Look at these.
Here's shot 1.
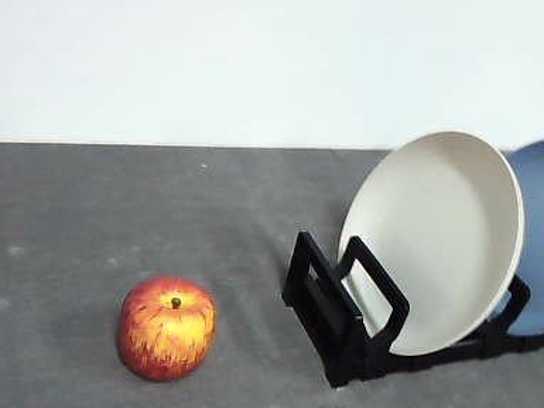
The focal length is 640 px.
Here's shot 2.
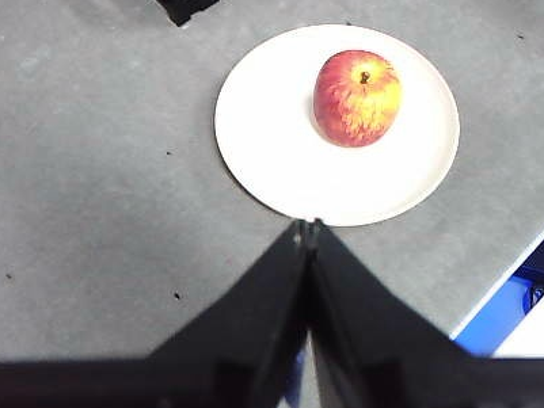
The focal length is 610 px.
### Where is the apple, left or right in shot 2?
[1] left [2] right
[2] right

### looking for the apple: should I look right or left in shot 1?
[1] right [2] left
[2] left

